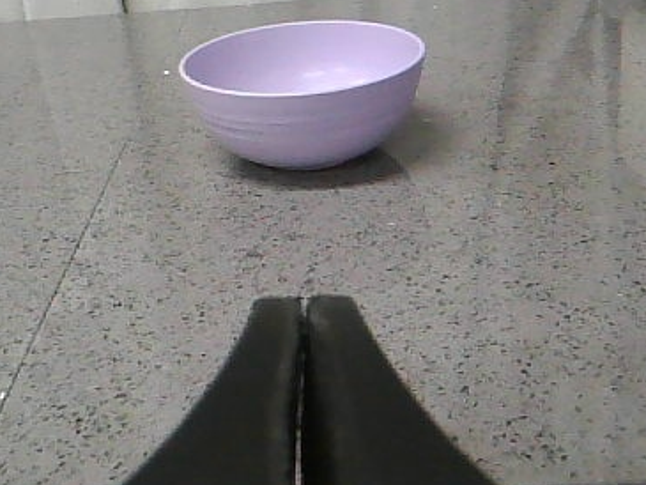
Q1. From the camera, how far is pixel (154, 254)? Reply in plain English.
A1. Relative to the camera, pixel (154, 254) sits at a depth of 0.406 metres.

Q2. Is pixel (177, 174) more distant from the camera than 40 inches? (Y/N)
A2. N.

